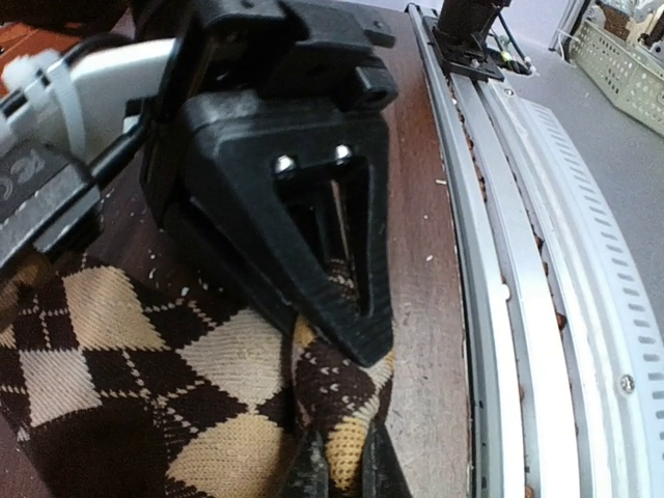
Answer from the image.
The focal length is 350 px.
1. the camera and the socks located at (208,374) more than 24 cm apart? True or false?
False
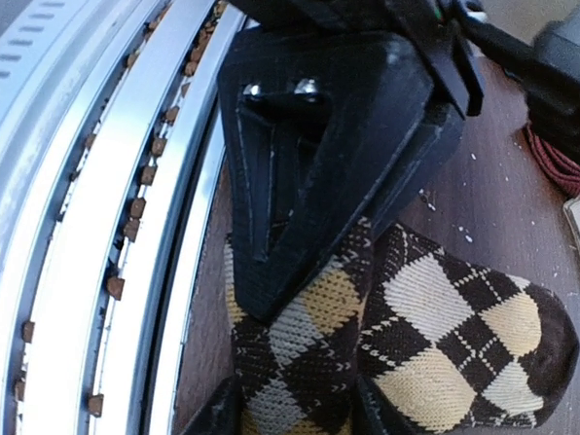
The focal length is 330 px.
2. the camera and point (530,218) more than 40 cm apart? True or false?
False
